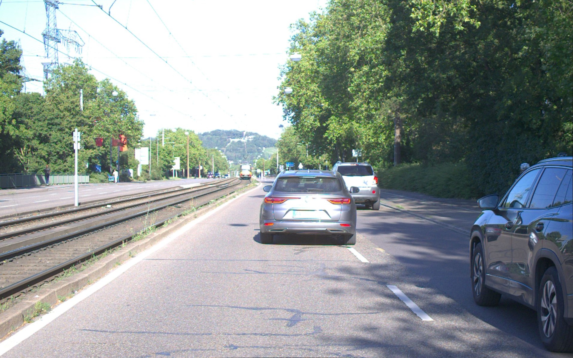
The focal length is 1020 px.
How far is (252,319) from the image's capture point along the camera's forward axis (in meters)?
10.3

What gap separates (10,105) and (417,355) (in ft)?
226

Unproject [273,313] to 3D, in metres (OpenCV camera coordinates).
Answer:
(-0.12, 1.48, 11.03)

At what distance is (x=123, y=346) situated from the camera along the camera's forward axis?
8742 millimetres

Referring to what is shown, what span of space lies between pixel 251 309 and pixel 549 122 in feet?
85.6

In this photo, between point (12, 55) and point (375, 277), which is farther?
point (12, 55)

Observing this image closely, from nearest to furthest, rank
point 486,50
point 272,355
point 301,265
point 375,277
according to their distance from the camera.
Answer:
point 272,355, point 375,277, point 301,265, point 486,50

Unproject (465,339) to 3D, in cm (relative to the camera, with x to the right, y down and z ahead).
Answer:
(165, 149, 932)

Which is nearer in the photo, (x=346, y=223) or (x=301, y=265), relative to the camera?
(x=301, y=265)

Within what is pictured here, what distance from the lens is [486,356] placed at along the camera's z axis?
8.48 meters

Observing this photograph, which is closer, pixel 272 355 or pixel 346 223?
pixel 272 355

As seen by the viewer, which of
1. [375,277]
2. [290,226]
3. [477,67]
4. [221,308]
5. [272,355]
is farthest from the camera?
[477,67]

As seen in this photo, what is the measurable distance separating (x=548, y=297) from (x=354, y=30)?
69.0 m

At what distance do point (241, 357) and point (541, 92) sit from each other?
2870 centimetres

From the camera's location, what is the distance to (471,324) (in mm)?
10282

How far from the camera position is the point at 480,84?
43029 millimetres

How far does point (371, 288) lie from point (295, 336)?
12.4 feet

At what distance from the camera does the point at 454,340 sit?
9.21 metres

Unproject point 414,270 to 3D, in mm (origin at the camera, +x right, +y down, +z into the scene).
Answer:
(1984, 1439, 15628)

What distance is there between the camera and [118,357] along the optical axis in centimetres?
822

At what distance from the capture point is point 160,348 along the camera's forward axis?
8665 millimetres

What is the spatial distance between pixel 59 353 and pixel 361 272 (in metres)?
7.33

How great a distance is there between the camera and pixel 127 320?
10.2 meters
